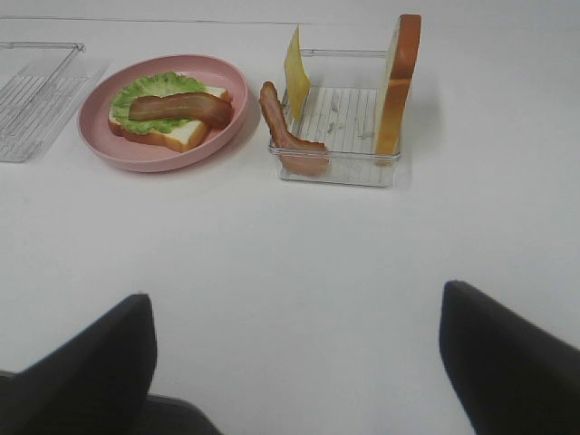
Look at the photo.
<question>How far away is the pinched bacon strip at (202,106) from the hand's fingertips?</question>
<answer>about 45.0 cm</answer>
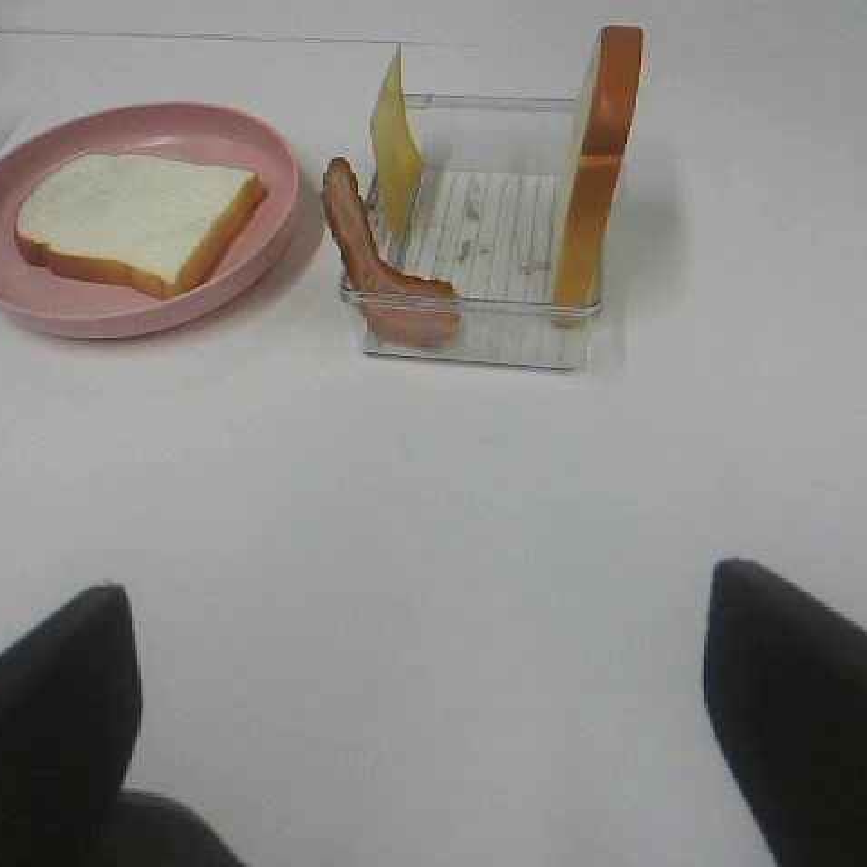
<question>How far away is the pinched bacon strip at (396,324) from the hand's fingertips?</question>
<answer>about 35.4 cm</answer>
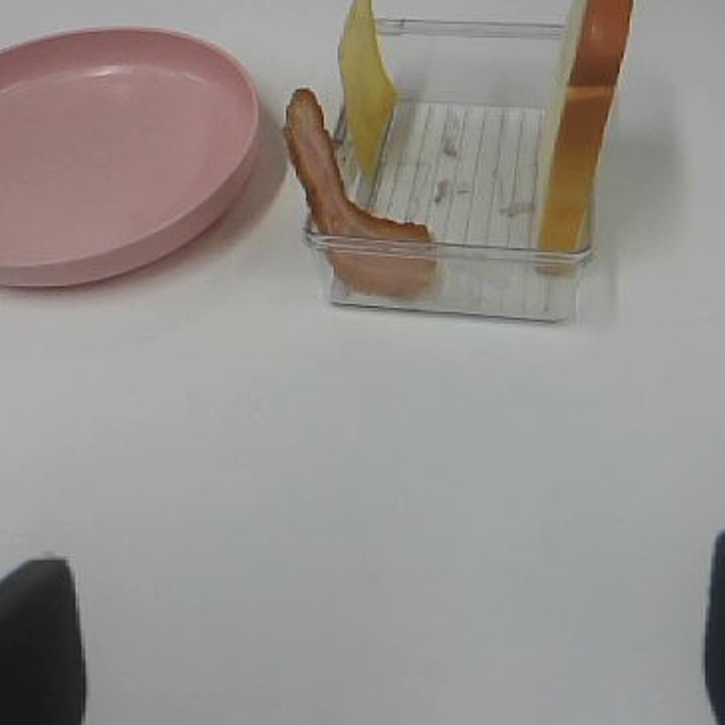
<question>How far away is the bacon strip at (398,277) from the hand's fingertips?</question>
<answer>about 35.3 cm</answer>
